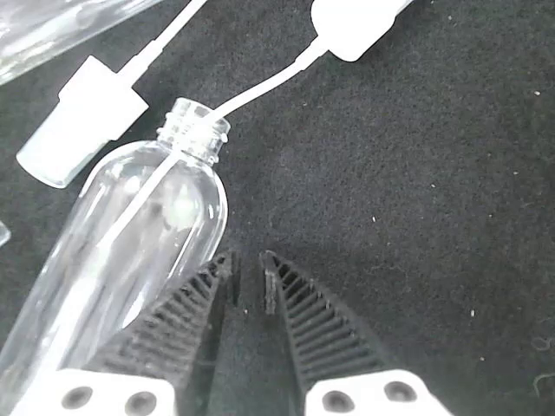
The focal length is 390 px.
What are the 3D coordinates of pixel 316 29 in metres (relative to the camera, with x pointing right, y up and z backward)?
(0.015, 0.058, -0.132)

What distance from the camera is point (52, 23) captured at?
0.141 meters

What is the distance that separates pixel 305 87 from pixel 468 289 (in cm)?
8.7

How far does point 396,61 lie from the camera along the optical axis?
136mm

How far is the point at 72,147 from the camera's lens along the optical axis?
124mm

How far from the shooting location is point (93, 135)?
0.409ft

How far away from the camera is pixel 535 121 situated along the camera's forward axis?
13.2cm

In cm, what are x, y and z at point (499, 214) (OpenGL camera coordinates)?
(7.5, -0.4, -13.1)

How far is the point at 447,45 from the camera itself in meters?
0.135

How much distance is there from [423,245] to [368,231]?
18mm

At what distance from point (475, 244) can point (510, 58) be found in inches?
2.53

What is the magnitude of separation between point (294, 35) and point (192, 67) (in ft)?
0.123

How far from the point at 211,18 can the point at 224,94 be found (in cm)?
2.8

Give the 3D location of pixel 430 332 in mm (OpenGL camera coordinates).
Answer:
(52, -43, -130)

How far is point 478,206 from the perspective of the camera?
0.432 feet

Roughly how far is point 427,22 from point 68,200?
0.455 feet

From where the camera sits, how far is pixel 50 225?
0.138 meters

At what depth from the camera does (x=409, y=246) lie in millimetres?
132
